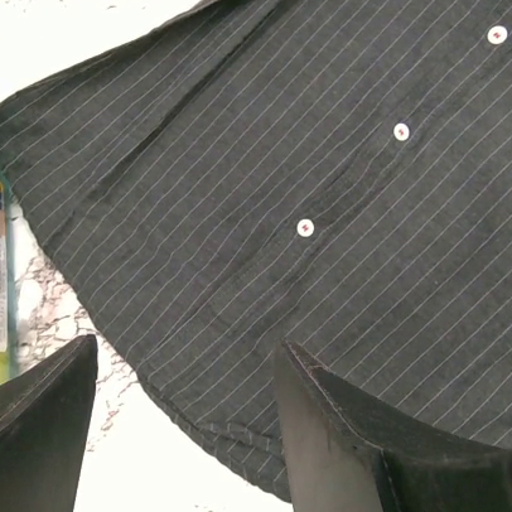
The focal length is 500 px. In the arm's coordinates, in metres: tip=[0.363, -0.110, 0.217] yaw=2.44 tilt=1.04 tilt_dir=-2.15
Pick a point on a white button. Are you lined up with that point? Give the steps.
White button: at (497, 34)
Where the gripper would land if it went straight down: (252, 354)
Error right in the image ≈ 0.167 m
Error up in the image ≈ 0.211 m
Image right, in the arm's axes = (cos(yaw), sin(yaw)) = (cos(2.44), sin(2.44)) = (-0.764, 0.645)
Image up, in the arm's axes = (-sin(yaw), cos(yaw)) = (-0.645, -0.764)
Move = error right × image right + error up × image up = 0.167 × (-0.764, 0.645) + 0.211 × (-0.645, -0.764) = (-0.264, -0.053) m
New position = tip + move = (0.363, -0.110) + (-0.264, -0.053) = (0.099, -0.163) m
Distance to move = √((-0.264)² + (-0.053)²) = 0.269 m
Lined up (within 0.02 m)? 0.269 ≥ 0.02, so no
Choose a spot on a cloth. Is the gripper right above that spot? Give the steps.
Cloth: at (346, 167)
Where the gripper would land if it went straight down: (252, 354)
Error right in the image ≈ 0.066 m
Error up in the image ≈ 0.125 m
Image right, in the arm's axes = (cos(yaw), sin(yaw)) = (cos(2.44), sin(2.44)) = (-0.764, 0.645)
Image up, in the arm's axes = (-sin(yaw), cos(yaw)) = (-0.645, -0.764)
Move = error right × image right + error up × image up = 0.066 × (-0.764, 0.645) + 0.125 × (-0.645, -0.764) = (-0.131, -0.053) m
New position = tip + move = (0.363, -0.110) + (-0.131, -0.053) = (0.232, -0.163) m
Distance to move = √((-0.131)² + (-0.053)²) = 0.141 m
Lined up (within 0.02 m)? 0.141 ≥ 0.02, so no
